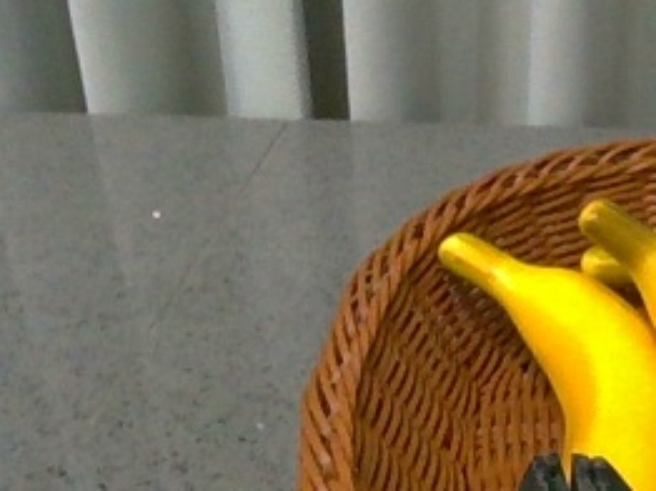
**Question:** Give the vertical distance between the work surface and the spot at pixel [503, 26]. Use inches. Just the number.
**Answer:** 2.1

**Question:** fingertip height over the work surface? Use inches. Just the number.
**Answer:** 6.6

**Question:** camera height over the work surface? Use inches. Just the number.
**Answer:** 9.3

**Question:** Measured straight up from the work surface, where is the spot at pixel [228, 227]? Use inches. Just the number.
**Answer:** 0.0

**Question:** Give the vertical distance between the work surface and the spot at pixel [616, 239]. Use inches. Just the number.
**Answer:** 3.2

